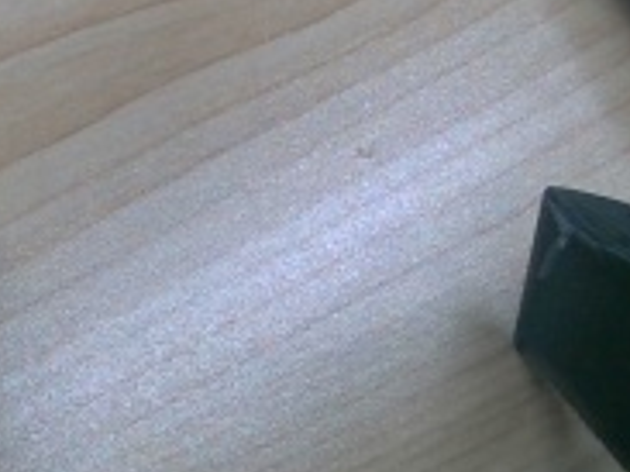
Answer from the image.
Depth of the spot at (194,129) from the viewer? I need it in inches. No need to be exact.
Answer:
The depth is 5 inches.
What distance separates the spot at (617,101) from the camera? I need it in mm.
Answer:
I'd estimate 133 millimetres.
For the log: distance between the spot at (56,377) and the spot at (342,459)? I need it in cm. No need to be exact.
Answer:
approx 4 centimetres
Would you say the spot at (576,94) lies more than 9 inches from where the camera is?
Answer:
no
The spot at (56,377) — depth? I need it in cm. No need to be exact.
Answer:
Roughly 10 centimetres.
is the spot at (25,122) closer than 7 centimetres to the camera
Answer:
no
